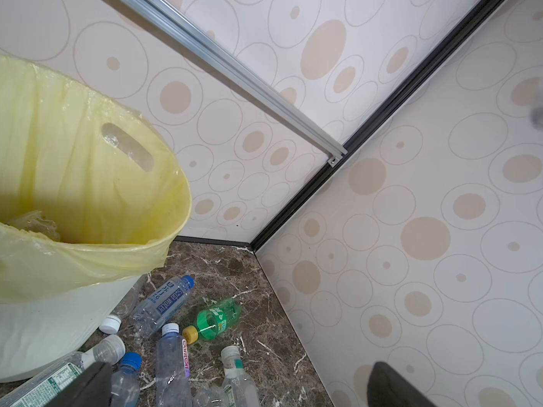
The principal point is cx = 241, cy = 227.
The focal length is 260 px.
in camera coordinates (x forward, y right, z down), what is the position of the blue-labelled bottle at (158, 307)? use inches. (19.2, -5.9, 5.4)
